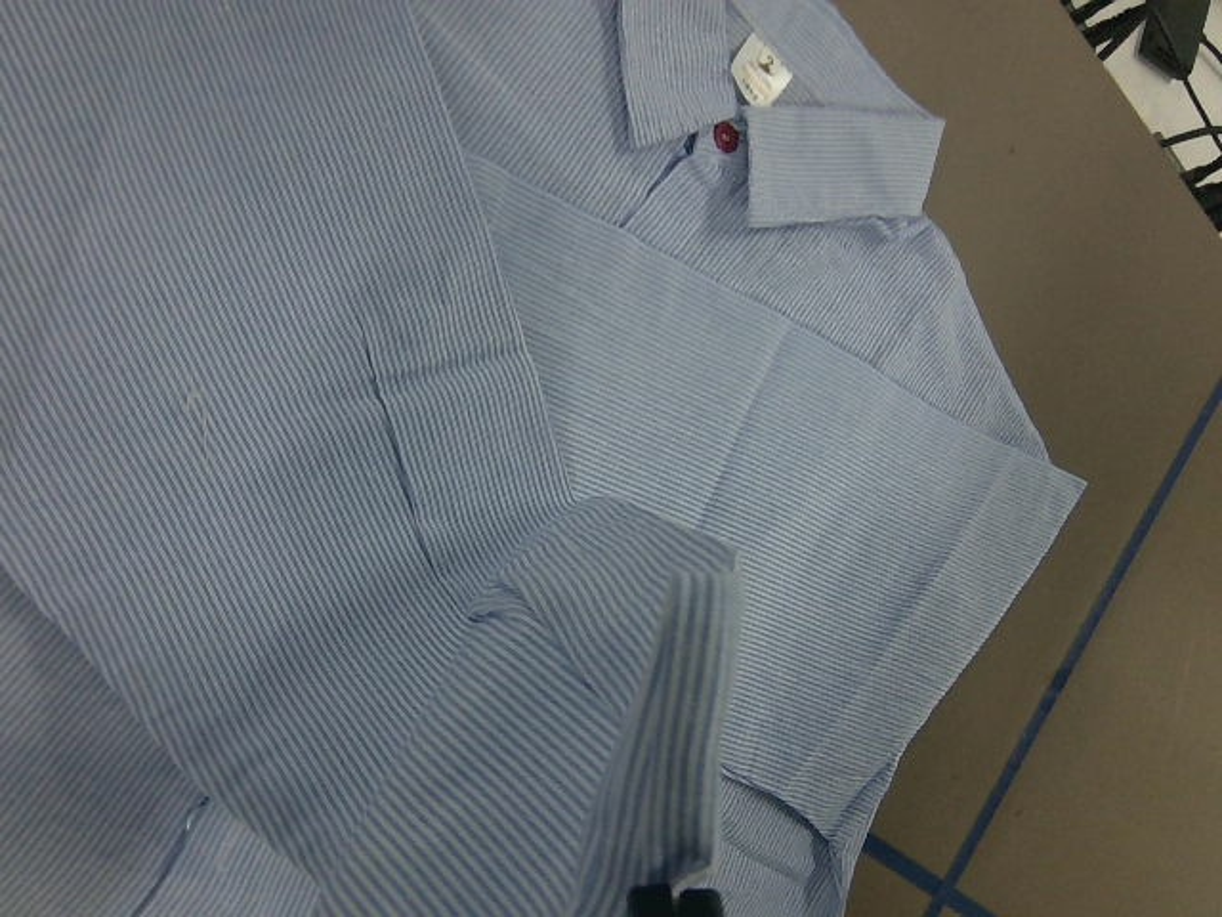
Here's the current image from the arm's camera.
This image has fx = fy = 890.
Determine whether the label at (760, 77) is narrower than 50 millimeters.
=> Yes.
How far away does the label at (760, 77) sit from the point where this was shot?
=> 37.2 centimeters.
